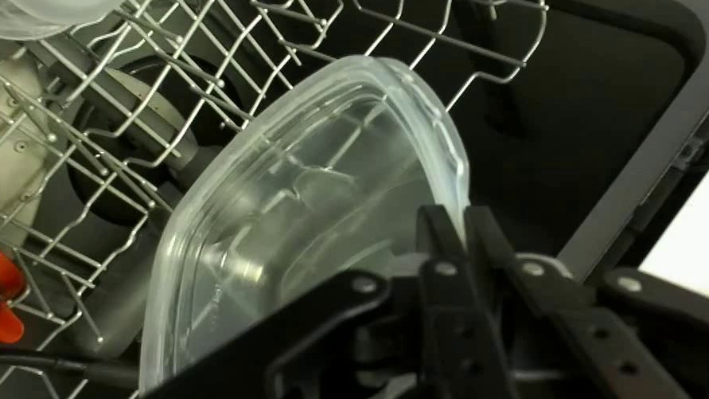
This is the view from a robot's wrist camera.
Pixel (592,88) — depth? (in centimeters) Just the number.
40.8
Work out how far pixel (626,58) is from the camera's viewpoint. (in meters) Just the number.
0.404
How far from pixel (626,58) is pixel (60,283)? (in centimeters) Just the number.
45.1
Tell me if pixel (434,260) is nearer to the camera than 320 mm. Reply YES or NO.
YES
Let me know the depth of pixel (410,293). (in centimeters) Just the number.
12.5
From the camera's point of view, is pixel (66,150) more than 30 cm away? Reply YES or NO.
YES
